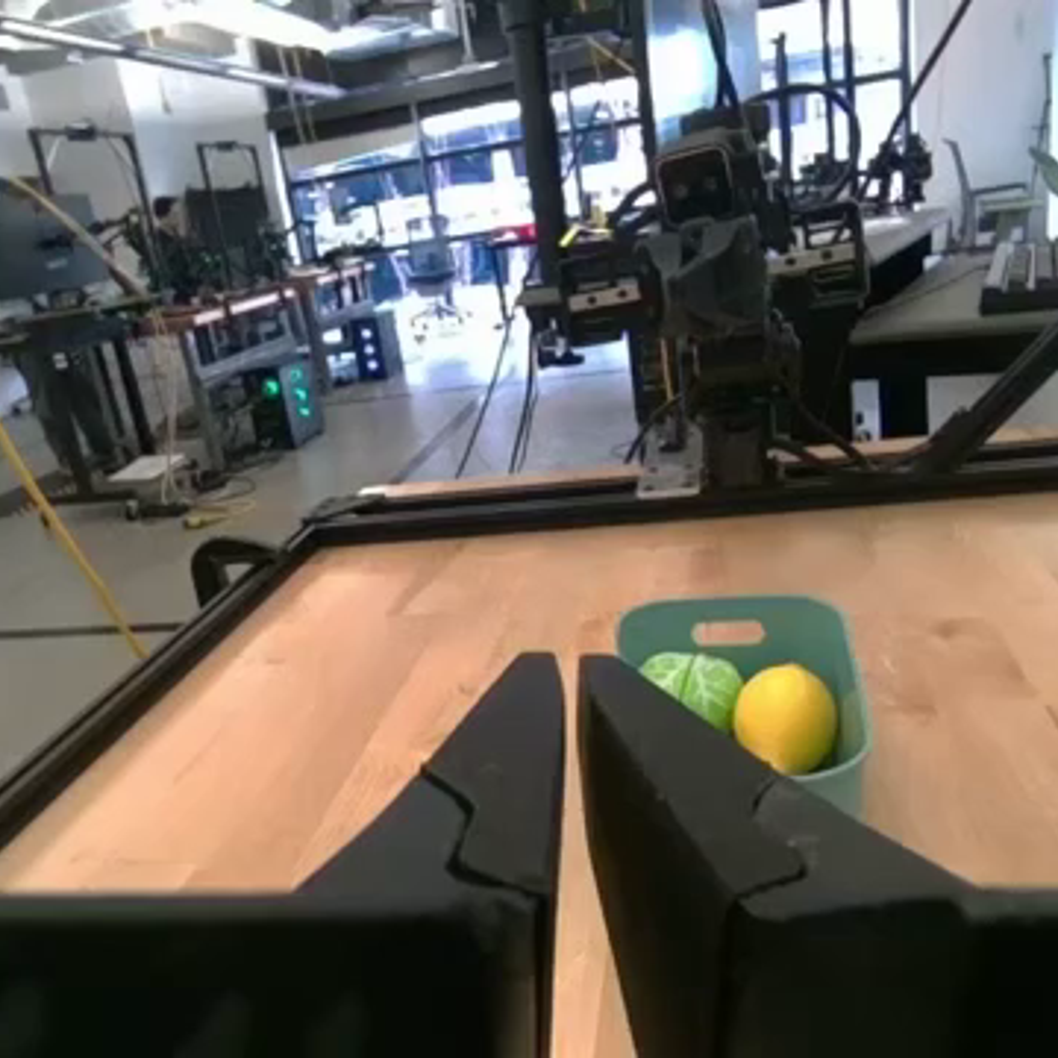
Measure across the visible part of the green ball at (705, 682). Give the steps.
Real size ≈ 4.1 cm
Endpoints: (665, 653), (736, 705)
Size in pixels = √((736 - 665)² + (705 - 653)²) = 88 px
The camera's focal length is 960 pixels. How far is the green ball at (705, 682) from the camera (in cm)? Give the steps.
Distance = focal length × real size / size in pixels = 960 × 4.1 / 88 = 44.7 cm
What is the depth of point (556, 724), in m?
0.09
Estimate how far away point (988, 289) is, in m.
1.04
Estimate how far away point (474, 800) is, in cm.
6.9
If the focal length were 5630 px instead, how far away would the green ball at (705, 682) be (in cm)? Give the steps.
Distance = focal length × real size / size in pixels = 5630 × 4.1 / 88 = 262.3 cm
